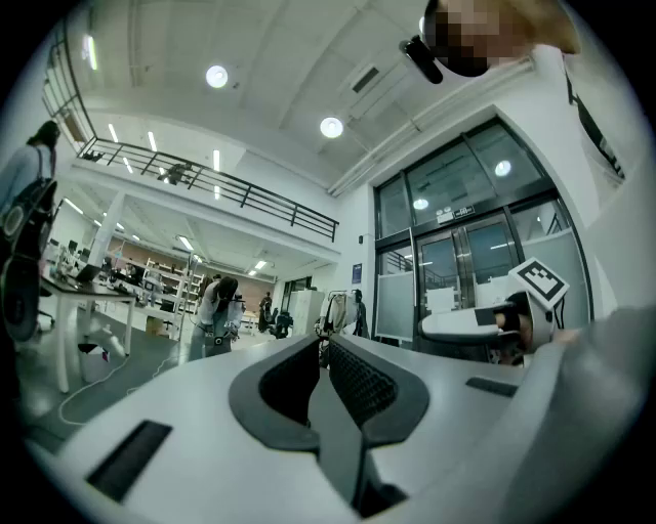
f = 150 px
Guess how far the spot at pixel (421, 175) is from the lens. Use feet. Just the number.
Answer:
10.3
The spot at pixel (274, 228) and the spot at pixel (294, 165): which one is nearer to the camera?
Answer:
spot at pixel (274, 228)
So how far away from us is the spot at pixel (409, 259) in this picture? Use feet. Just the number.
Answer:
9.7
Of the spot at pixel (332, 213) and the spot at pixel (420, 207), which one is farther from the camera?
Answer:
spot at pixel (332, 213)
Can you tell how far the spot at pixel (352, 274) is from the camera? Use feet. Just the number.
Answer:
12.4
